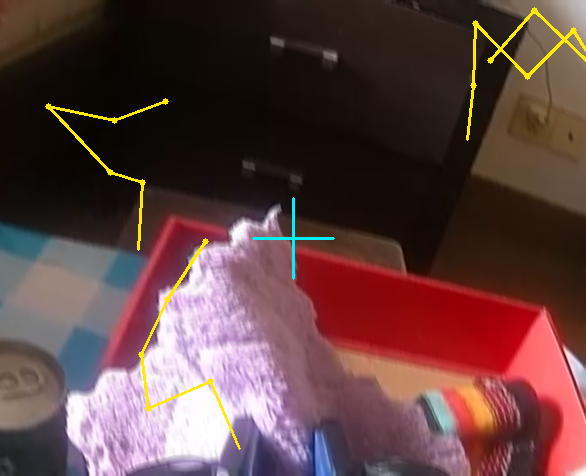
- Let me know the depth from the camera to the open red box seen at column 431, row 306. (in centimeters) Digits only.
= 44.9
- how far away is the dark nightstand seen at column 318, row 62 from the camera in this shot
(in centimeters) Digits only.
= 83.1
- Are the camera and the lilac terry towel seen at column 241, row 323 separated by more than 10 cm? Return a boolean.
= True
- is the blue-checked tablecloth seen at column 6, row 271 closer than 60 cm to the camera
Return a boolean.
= True
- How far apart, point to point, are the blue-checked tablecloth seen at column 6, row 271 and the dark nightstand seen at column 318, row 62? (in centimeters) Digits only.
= 52.3
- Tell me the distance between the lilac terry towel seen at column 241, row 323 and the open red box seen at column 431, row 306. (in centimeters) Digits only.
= 32.8
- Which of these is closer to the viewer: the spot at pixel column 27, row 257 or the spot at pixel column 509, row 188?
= spot at pixel column 27, row 257
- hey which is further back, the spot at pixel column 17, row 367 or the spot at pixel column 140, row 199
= spot at pixel column 140, row 199
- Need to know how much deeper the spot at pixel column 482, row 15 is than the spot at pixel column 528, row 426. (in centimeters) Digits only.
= 41.2
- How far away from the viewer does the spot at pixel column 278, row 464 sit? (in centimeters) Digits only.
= 12.3
